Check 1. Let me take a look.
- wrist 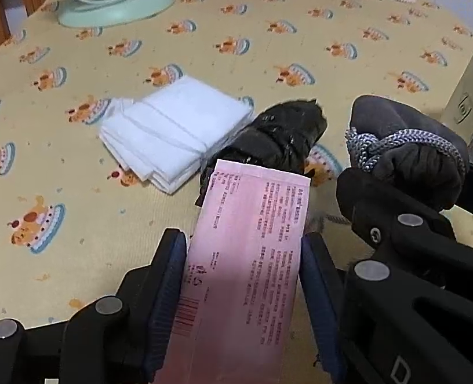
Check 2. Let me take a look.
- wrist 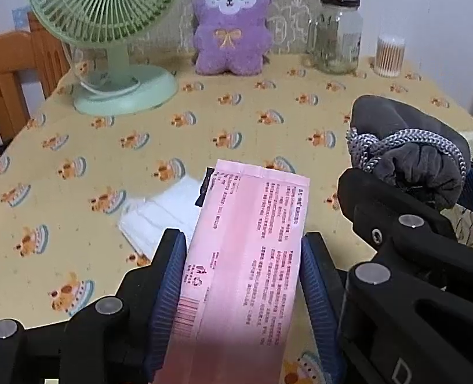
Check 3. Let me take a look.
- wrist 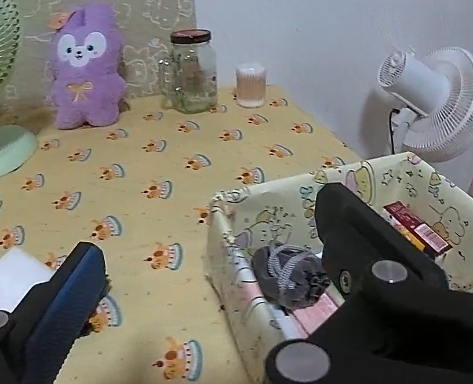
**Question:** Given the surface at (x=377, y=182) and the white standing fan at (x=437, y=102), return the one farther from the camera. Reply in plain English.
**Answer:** That would be the white standing fan at (x=437, y=102).

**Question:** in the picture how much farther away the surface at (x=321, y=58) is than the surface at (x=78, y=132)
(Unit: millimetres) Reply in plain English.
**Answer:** That's about 204 millimetres.

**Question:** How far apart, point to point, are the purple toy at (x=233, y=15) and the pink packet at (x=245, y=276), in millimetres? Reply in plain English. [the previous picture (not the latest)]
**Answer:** About 531 millimetres, straight-line.

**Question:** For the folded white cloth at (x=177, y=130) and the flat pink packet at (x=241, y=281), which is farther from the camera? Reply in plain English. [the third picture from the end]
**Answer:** The more distant is the folded white cloth.

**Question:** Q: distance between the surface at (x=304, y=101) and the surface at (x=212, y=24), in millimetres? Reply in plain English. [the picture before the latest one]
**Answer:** Around 206 millimetres, point to point.

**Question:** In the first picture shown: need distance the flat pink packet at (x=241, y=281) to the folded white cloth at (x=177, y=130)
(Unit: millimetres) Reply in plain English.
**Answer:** Roughly 125 millimetres in a straight line.

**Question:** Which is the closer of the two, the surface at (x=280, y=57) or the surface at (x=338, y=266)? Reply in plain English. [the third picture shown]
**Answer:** the surface at (x=338, y=266)

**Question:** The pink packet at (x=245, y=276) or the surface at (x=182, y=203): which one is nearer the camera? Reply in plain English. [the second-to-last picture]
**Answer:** The pink packet at (x=245, y=276), it seems.

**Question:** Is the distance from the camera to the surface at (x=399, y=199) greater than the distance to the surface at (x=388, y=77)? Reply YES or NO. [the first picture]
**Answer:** NO

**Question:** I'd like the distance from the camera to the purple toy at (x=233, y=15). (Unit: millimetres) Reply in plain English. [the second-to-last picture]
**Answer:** Around 539 millimetres.

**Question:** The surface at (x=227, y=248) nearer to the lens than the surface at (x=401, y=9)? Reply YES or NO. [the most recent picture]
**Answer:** YES

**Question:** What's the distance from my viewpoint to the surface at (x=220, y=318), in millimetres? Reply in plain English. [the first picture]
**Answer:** The surface at (x=220, y=318) sits about 107 millimetres away.

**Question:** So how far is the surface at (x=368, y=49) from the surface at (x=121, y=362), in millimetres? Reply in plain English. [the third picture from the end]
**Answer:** roughly 382 millimetres

